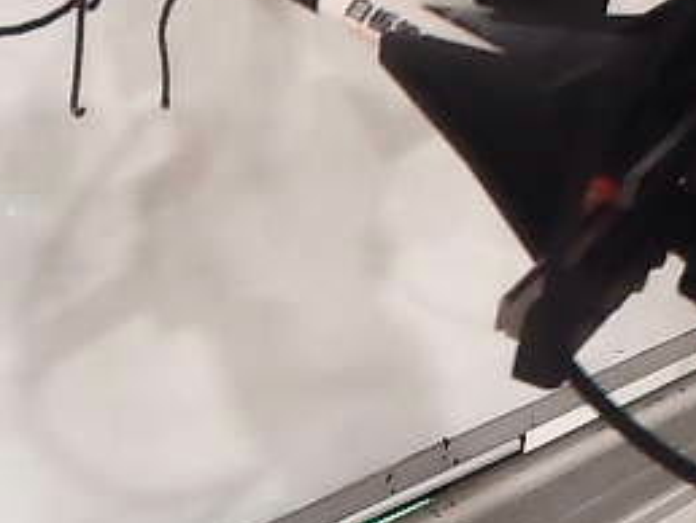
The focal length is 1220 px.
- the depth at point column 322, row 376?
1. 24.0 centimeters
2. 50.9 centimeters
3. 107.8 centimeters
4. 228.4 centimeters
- 2. 50.9 centimeters
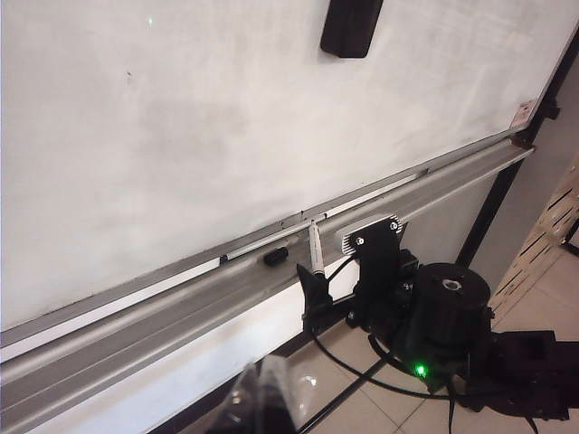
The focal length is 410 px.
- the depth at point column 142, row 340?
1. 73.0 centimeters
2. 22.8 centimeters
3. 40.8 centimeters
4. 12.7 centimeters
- 3. 40.8 centimeters
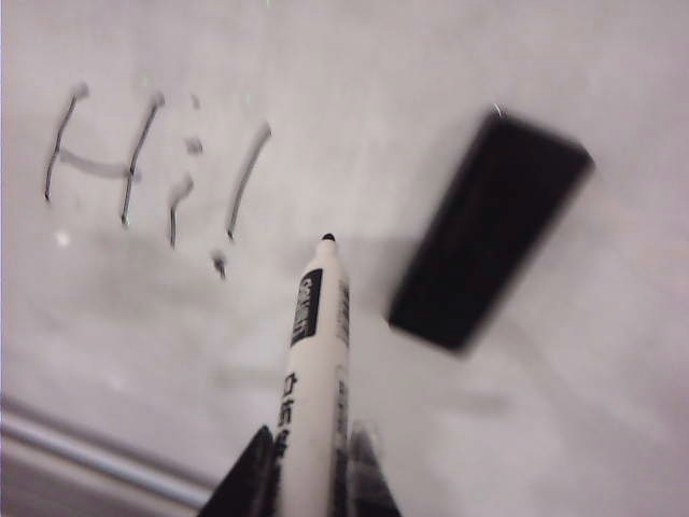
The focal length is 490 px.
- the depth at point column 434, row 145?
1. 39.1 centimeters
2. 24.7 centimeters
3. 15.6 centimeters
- 2. 24.7 centimeters
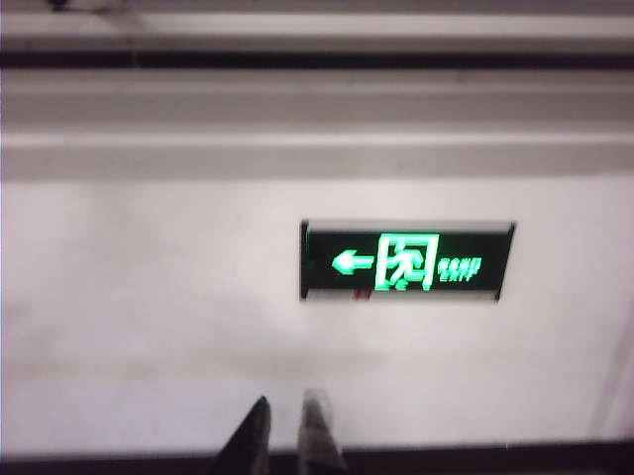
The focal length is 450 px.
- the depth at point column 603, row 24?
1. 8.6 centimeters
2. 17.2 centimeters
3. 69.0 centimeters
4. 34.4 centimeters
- 4. 34.4 centimeters
